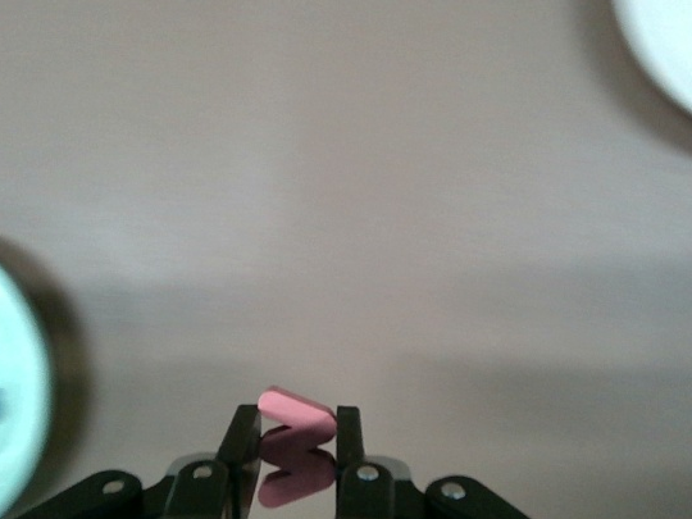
1. Depth to the point at column 3, row 1, please. I need it in centimeters. Leave out the unit.
31.1
2. depth of the point at column 245, row 16
I need it in centimeters. Leave out the unit.
29.7
3. How far away from the viewer does the point at column 420, row 281 sit in centimeters? Leave out the unit.
28.6
4. Quick sanity check: the point at column 684, row 74 more than 50cm out from the camera? (yes/no)
No.
5. Estimate the real-world distance between the point at column 420, row 281 and the point at column 386, row 411. I need it in centimeters. Leave out the unit.
7.8
6. camera to the point at column 244, row 349 distance pls
I need it in centimeters. Leave out the unit.
29.4
7. Depth of the point at column 386, row 411 from the viewer in centimeters? Leave out the unit.
28.7
8. Would the point at column 391, row 247 be more than 65cm from the camera in this shot? (yes/no)
No.
